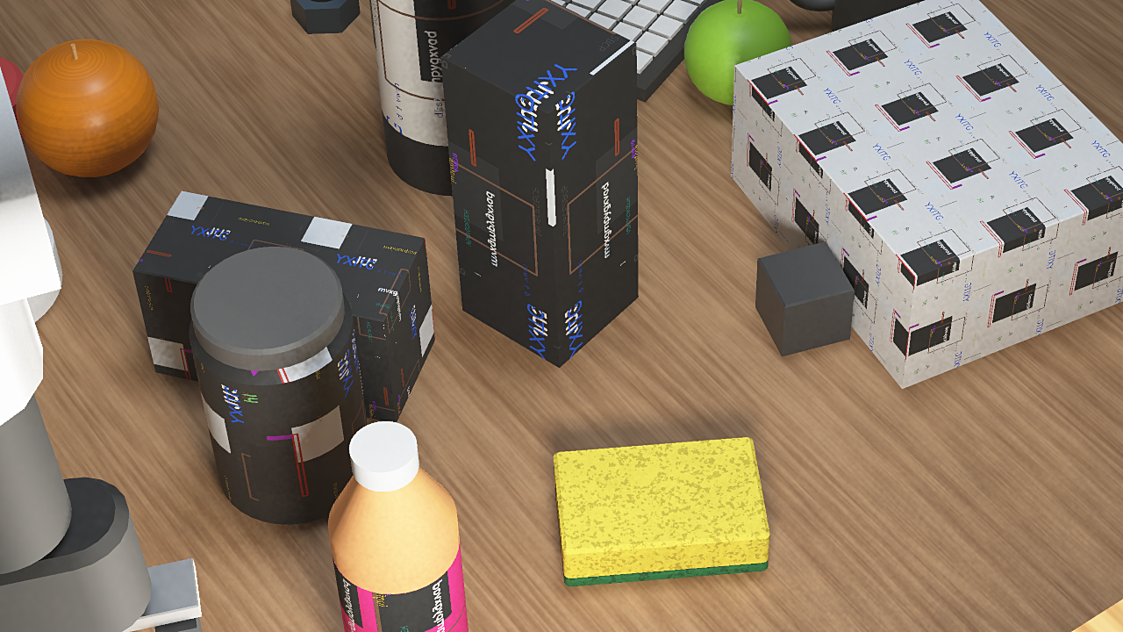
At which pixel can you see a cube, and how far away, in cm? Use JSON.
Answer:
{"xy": [804, 298], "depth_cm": 124.9}

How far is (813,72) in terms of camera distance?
4.295ft

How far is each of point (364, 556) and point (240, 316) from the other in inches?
6.18

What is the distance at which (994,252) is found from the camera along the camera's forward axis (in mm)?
1210

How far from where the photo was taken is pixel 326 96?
1442 mm

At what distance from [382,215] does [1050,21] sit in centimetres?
45.2

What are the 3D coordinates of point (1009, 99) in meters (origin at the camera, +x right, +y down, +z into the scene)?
(0.251, -0.121, 1.288)

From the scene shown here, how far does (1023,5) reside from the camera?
148.5 cm

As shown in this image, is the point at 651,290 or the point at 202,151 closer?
the point at 651,290

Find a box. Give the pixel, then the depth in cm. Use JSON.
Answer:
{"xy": [544, 175], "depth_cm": 117.3}

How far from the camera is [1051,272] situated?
4.089 feet

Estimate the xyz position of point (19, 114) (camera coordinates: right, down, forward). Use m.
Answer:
(-0.321, -0.119, 1.361)

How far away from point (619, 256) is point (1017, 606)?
0.953 feet

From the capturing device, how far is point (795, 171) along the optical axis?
4.227 ft

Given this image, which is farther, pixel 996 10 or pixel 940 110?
pixel 996 10

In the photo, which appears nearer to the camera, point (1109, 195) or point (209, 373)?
point (209, 373)

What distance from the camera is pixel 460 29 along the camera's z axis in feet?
4.216

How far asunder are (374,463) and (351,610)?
0.310 ft

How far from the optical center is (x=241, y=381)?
111.9 centimetres
